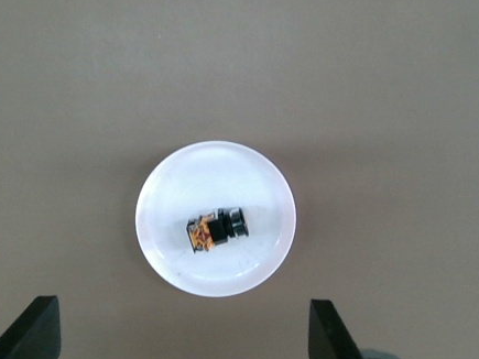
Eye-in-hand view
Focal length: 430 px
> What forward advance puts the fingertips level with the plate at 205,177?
Approximately 33.6 centimetres.
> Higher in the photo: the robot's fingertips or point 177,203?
Point 177,203.
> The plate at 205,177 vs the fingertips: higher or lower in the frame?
Higher.
